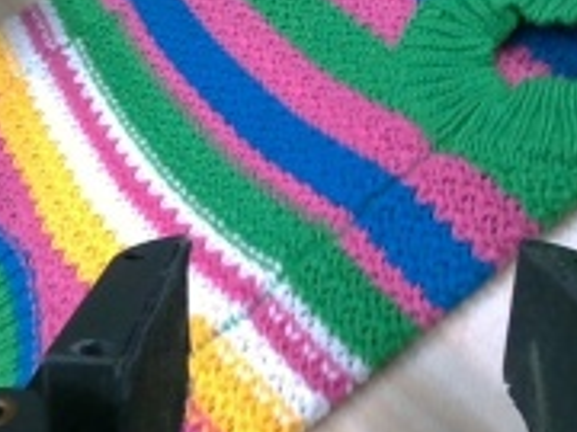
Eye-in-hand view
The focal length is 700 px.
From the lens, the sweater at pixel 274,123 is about 17.7 cm away.
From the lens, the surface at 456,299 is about 14.7 cm away.
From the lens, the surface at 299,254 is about 15.8 cm away.
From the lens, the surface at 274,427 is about 14.2 cm away.
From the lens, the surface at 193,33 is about 19.7 cm away.
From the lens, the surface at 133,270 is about 9.1 cm away.
